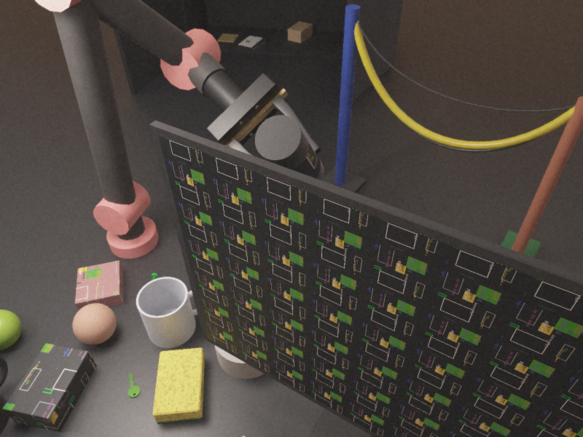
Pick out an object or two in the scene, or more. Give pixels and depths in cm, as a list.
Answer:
- mug [163,303]: 81.9 cm
- key [132,388]: 72.8 cm

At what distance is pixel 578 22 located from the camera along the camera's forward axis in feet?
5.811

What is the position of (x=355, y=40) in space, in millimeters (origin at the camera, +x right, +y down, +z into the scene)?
(113, -316, 838)

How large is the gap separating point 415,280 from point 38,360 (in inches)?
24.45

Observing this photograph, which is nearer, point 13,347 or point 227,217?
point 227,217

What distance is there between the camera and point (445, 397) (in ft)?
1.411

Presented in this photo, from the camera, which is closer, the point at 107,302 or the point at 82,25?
the point at 82,25

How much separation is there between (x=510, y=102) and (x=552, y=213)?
1.549ft

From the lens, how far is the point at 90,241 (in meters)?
0.965

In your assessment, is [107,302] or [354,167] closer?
[107,302]

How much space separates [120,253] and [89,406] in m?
0.298

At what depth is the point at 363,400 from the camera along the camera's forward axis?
517mm

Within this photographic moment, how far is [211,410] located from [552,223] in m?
0.771

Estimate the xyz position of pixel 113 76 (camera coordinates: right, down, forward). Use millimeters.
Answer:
(-566, -450, 1498)

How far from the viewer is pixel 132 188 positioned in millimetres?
856

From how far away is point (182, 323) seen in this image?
759mm

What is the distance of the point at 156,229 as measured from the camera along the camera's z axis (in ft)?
3.135

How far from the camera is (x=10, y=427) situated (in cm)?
68.9
